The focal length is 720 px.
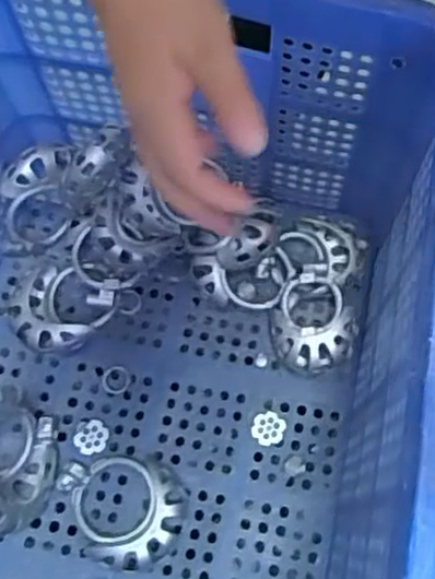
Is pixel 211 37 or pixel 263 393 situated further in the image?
pixel 263 393

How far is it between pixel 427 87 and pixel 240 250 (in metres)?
0.219

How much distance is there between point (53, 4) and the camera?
459mm

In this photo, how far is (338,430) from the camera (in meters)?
0.589

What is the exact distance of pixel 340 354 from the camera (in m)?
0.590

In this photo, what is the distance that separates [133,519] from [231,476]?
81 mm

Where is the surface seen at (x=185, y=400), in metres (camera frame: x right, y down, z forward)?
(-0.025, 0.091, 0.615)

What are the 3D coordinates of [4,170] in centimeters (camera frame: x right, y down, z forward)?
(-17.2, -9.9, 60.4)

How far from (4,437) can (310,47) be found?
1.288 feet

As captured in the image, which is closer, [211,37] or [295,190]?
[211,37]

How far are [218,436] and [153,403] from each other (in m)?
0.060

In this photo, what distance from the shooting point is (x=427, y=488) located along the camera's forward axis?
310 mm

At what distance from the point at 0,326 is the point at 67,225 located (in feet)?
0.332

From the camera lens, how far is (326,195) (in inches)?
24.19

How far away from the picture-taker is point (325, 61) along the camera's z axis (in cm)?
44.2

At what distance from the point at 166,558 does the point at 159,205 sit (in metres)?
0.277

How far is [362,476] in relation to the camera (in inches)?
18.77

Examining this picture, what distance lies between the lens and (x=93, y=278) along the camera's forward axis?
61.7 cm

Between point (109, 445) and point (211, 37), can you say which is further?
point (109, 445)

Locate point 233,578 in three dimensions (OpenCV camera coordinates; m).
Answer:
(0.014, 0.216, 0.568)

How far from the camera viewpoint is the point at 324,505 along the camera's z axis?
1.898ft
